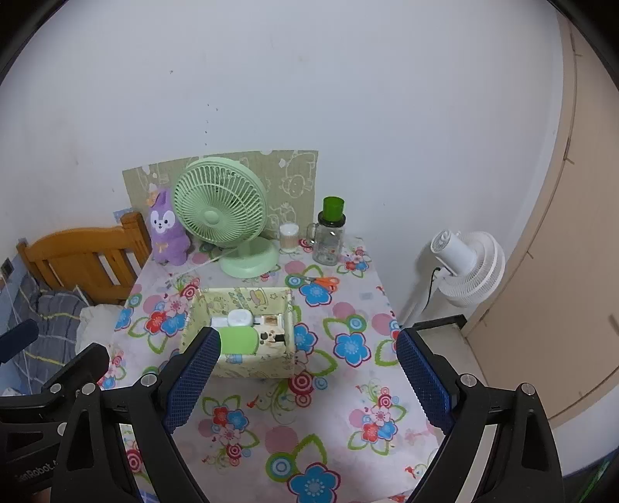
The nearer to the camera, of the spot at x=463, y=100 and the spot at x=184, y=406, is the spot at x=184, y=406.
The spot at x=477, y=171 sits 663 millimetres from the camera.
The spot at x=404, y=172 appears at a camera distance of 660 millimetres.
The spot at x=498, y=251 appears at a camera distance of 608 millimetres.
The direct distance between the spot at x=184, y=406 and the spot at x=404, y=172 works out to 766 millimetres.
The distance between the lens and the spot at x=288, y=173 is 633 millimetres.
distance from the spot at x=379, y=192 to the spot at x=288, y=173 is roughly 291 millimetres
